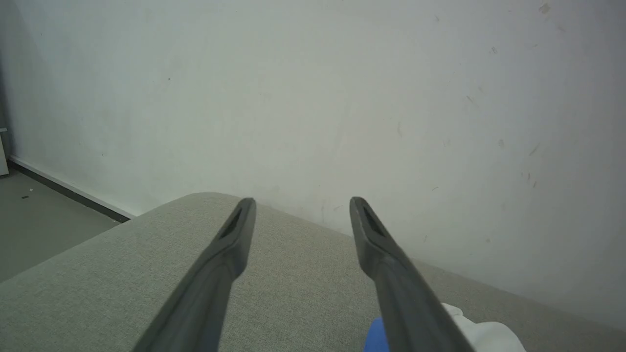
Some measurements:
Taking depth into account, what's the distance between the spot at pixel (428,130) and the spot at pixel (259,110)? Approximately 39.7cm.
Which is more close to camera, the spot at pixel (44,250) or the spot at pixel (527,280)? I'd say the spot at pixel (527,280).
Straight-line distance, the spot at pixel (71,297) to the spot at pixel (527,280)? Approximately 81.6cm.
